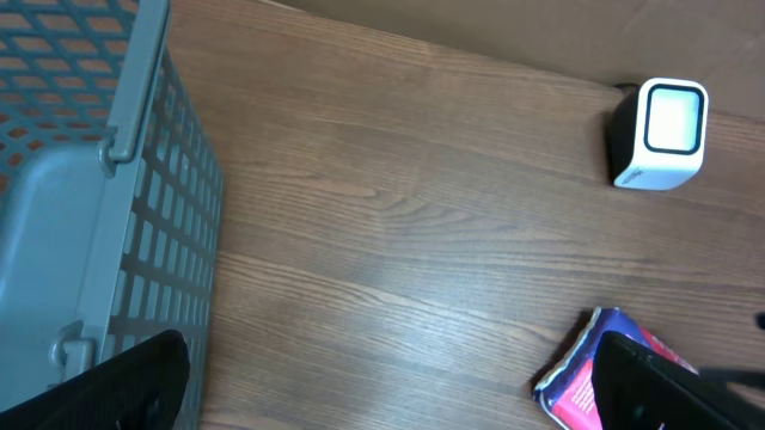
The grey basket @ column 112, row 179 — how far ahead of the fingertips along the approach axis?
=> approximately 12.5 cm
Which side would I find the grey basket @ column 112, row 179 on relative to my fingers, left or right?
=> left
